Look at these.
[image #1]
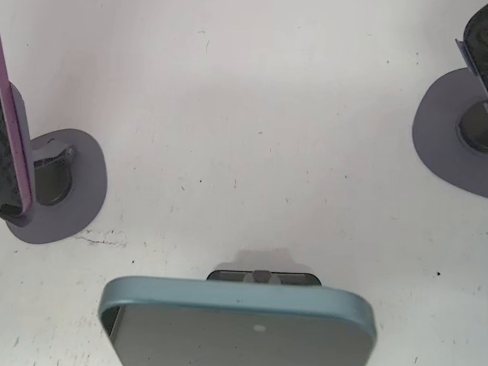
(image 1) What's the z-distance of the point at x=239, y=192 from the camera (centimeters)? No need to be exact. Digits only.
30
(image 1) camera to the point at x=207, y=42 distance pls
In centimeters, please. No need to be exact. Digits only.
34
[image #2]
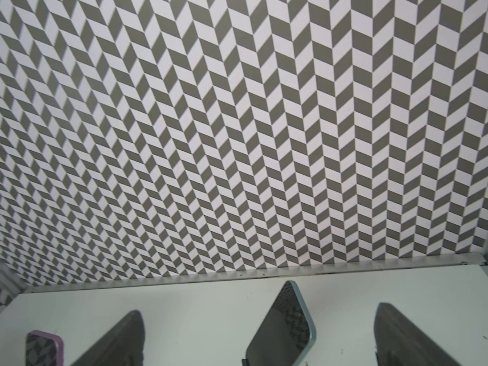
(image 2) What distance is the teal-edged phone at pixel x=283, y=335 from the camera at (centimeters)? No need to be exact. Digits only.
26
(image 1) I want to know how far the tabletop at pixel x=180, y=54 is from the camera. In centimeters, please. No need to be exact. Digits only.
34
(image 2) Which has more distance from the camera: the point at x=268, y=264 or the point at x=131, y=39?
point at x=268, y=264
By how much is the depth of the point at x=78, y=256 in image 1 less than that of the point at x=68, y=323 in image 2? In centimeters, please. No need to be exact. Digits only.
28
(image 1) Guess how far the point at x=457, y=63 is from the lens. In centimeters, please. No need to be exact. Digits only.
33
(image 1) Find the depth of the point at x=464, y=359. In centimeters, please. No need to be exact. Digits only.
26
